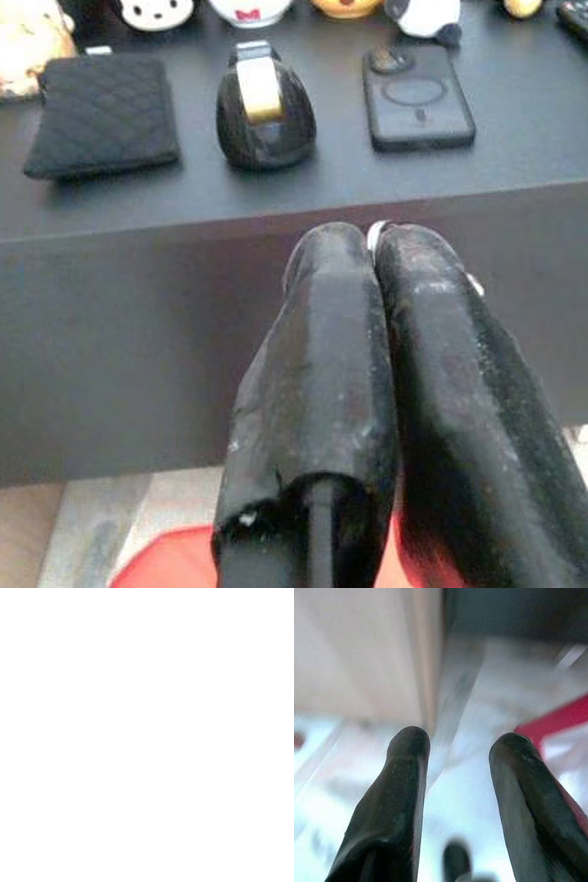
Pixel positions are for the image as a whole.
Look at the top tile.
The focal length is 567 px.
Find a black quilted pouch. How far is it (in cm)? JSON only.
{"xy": [103, 116], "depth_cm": 41.7}
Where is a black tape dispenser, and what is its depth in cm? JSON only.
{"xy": [265, 116], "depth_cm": 37.4}
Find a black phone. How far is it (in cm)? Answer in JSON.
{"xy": [416, 99], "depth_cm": 42.7}
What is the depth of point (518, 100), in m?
0.435
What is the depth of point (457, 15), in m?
0.513
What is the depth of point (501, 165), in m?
0.374
